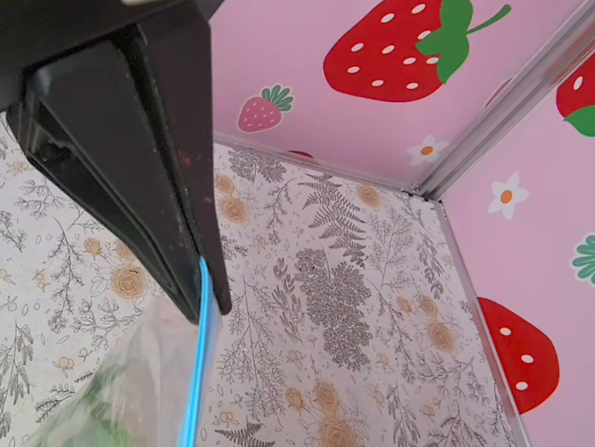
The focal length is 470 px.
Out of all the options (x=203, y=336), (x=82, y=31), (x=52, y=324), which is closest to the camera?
(x=82, y=31)

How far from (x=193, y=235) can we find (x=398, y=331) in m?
0.54

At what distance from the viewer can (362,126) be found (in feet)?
2.57

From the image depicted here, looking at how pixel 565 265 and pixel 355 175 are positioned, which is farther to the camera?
pixel 355 175

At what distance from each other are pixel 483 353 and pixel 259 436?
0.35 metres

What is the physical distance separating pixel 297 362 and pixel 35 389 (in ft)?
0.91

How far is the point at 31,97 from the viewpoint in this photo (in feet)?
0.32

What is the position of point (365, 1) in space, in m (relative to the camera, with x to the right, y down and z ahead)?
(0.076, -0.262, 0.632)

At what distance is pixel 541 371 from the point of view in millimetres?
664

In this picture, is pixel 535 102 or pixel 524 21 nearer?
pixel 524 21

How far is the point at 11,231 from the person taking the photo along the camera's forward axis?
445mm

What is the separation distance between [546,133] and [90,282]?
629mm

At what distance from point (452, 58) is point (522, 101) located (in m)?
0.12

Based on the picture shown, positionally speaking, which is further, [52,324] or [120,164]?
[52,324]

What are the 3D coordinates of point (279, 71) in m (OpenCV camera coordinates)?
(-0.032, -0.202, 0.685)

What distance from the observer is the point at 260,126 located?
75.2 cm

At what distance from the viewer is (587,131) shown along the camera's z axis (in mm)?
686

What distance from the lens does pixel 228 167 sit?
25.95 inches

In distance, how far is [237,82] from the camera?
685 millimetres

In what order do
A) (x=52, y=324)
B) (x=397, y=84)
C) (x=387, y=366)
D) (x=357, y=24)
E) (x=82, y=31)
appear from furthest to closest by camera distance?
(x=397, y=84)
(x=357, y=24)
(x=387, y=366)
(x=52, y=324)
(x=82, y=31)

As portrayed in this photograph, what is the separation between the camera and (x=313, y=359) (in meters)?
0.55

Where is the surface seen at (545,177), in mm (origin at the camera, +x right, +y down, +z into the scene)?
(314, -57, 723)

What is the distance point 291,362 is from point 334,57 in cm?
39.5
